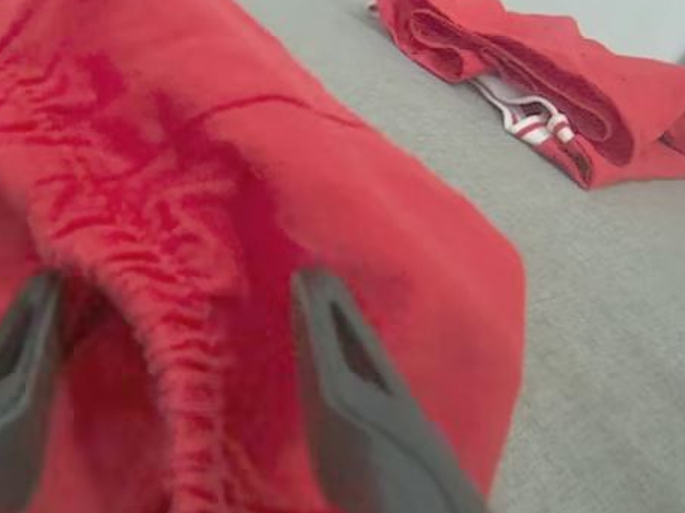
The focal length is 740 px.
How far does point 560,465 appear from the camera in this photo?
25.4cm

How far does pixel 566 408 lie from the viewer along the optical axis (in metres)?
0.279

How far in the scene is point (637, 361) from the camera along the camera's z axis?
0.333m

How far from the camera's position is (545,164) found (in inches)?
17.93
